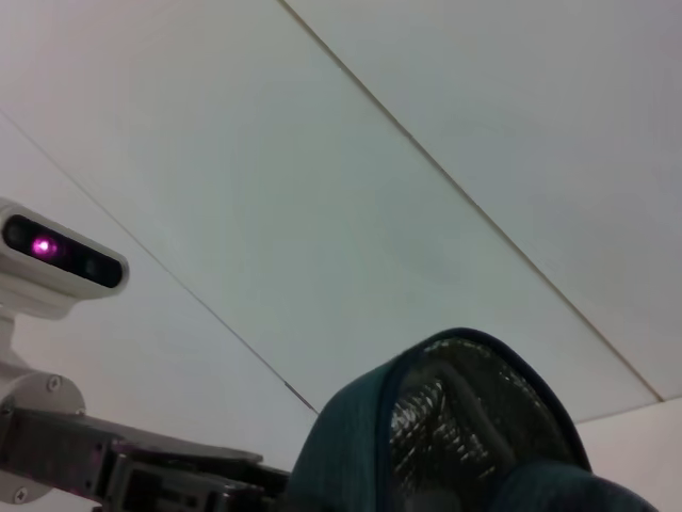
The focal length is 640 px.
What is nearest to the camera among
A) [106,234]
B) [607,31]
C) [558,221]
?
[607,31]

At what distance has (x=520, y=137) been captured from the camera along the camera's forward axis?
0.359m

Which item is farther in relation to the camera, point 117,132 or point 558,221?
point 117,132

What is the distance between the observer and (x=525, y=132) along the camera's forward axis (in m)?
0.356

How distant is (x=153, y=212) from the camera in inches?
24.04

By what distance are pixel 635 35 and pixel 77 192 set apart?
54.7 centimetres

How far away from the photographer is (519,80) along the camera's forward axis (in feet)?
1.115

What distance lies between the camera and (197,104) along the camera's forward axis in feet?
1.579

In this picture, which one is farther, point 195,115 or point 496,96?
point 195,115

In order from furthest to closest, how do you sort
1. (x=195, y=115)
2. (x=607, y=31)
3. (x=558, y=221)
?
(x=195, y=115), (x=558, y=221), (x=607, y=31)

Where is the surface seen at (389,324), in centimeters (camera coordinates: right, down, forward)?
(3.4, 5.4, 52.1)

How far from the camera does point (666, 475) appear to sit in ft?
1.496

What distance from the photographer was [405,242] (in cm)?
45.5

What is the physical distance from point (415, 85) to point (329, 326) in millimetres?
257

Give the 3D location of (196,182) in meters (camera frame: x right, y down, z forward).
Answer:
(-0.127, -0.063, 0.543)

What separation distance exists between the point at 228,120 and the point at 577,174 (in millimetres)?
250

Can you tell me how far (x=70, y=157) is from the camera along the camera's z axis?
627 mm

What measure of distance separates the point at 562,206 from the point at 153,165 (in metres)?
0.352

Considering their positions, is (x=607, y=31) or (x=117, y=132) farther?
(x=117, y=132)

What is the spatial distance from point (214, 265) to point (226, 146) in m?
0.151

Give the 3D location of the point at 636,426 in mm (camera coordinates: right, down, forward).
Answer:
(198, 115, 447)

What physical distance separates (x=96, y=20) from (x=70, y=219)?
28.4 cm

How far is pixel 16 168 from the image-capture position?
699mm
